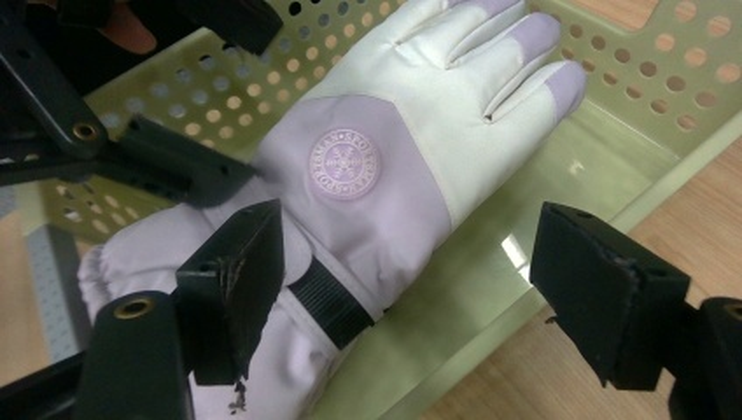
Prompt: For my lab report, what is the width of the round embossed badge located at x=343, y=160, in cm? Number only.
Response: 2.8

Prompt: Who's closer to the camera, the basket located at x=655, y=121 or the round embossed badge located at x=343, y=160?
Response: round embossed badge

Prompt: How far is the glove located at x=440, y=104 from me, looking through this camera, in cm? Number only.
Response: 16.0

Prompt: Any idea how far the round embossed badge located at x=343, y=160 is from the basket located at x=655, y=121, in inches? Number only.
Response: 7.0

